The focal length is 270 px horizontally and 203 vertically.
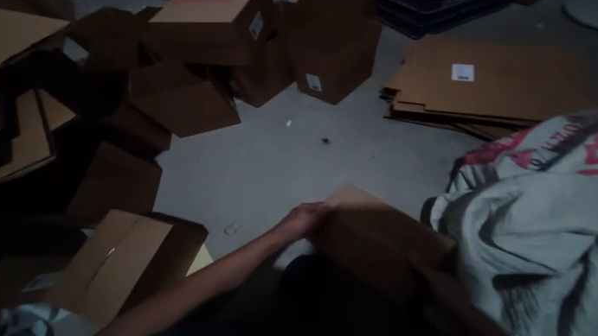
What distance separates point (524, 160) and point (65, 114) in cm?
86.7

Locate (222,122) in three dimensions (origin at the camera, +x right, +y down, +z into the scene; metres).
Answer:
(-0.248, -0.196, 0.847)

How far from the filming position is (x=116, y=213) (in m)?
0.583

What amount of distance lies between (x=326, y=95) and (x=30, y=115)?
2.331 ft

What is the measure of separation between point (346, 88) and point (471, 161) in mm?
440

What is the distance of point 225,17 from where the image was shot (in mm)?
498

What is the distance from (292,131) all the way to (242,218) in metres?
0.363

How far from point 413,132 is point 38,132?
85.0cm

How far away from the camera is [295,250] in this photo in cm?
70.8

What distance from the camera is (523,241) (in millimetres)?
441

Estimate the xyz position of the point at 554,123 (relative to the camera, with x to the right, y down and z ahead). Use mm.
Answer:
(545, -128, 578)

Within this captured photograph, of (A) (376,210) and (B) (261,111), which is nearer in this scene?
(A) (376,210)

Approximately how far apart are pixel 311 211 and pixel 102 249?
423 mm

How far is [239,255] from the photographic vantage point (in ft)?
1.394

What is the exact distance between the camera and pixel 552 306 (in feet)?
1.435

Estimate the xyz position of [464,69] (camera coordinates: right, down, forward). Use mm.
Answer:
(451, -356, 700)

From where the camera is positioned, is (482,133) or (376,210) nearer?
(376,210)

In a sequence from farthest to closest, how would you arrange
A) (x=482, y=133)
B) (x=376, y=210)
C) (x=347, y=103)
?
(x=347, y=103)
(x=482, y=133)
(x=376, y=210)

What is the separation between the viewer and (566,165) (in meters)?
0.448

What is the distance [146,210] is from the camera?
0.774 metres

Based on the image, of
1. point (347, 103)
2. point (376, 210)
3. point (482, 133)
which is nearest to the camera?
point (376, 210)

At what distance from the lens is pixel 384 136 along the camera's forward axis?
0.781 meters
